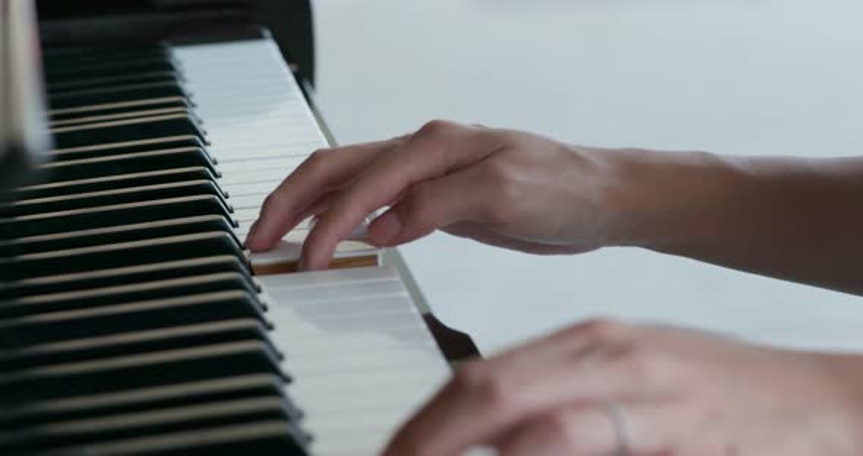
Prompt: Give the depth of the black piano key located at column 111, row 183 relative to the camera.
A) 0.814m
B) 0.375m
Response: A

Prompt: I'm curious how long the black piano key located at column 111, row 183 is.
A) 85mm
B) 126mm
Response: A

